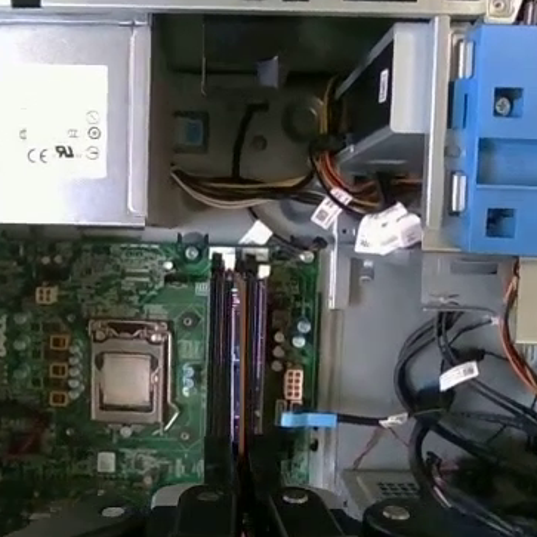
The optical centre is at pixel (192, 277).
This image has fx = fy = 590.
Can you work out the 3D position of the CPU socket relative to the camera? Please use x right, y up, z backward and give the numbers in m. (-0.040, -0.067, -0.373)
